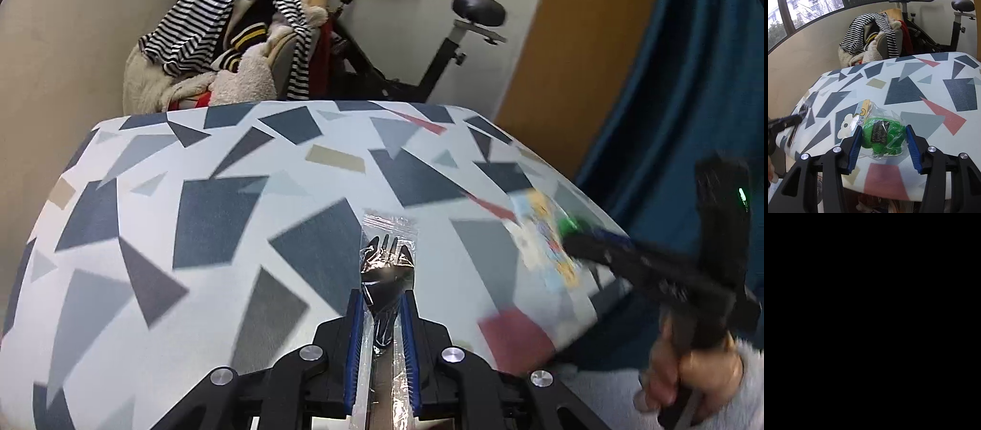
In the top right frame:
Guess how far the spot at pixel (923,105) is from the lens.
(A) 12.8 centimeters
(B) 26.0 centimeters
(B)
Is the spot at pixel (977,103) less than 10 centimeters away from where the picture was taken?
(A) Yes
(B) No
(B)
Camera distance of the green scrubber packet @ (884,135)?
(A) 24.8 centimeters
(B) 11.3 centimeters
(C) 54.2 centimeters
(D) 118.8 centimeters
(B)
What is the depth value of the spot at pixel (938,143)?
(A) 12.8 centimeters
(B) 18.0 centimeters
(B)
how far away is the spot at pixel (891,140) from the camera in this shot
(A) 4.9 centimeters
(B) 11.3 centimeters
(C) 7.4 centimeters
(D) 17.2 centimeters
(B)
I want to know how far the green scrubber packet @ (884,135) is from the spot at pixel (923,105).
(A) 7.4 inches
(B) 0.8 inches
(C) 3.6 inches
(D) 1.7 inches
(A)
